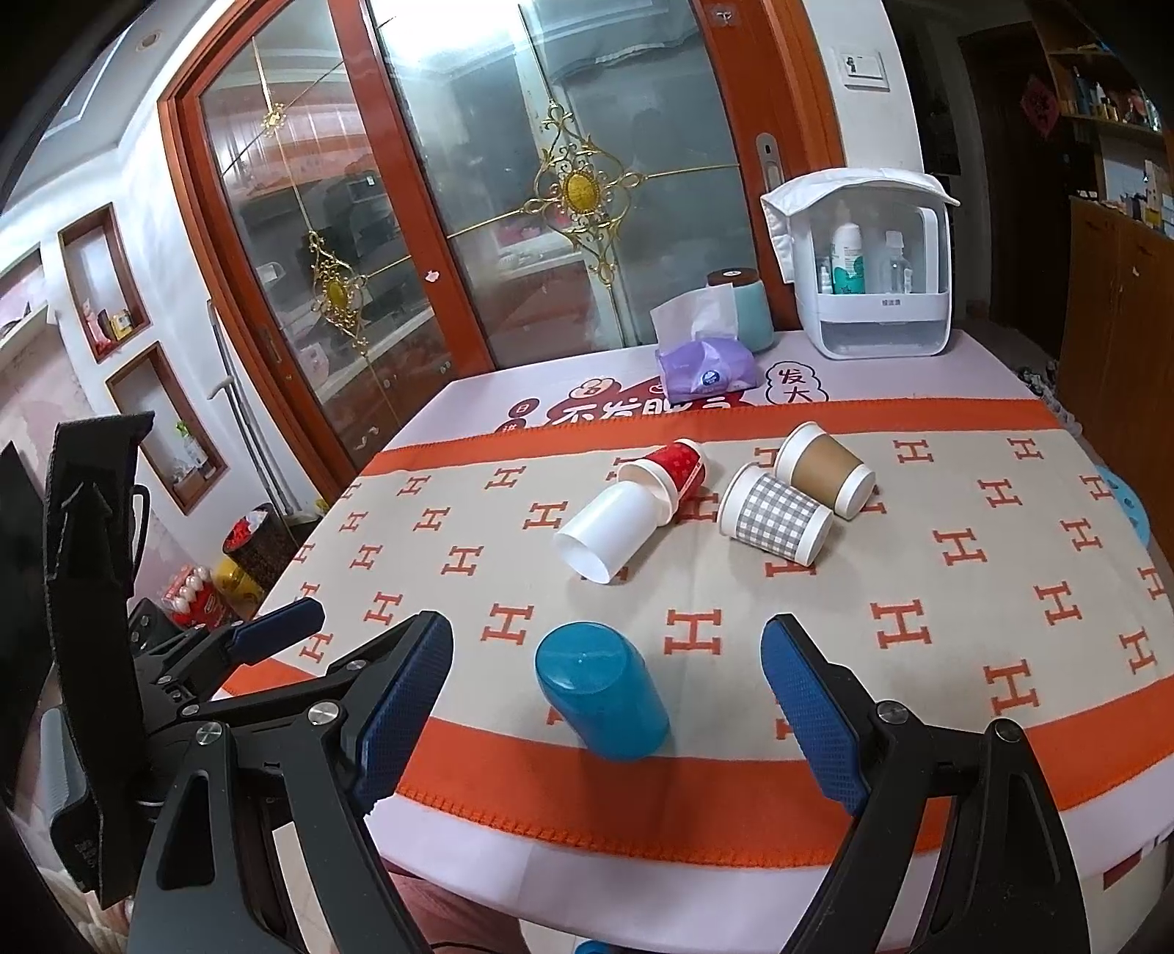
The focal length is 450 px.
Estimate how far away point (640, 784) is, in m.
0.273
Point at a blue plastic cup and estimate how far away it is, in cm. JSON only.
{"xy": [593, 674], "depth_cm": 24.2}
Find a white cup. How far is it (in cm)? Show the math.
Location: (601, 538)
Edges: (571, 568), (648, 491)
Span in pixels = √((648 - 571)² + (568 - 491)²) = 109 px
Physical span ≈ 10.7 cm
Distance from the camera = focal length × physical span / span in pixels = 450 × 10.7 / 109 = 44.2 cm
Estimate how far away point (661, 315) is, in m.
0.588
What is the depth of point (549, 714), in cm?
33.6
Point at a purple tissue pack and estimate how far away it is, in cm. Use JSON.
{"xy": [706, 365], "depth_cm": 62.2}
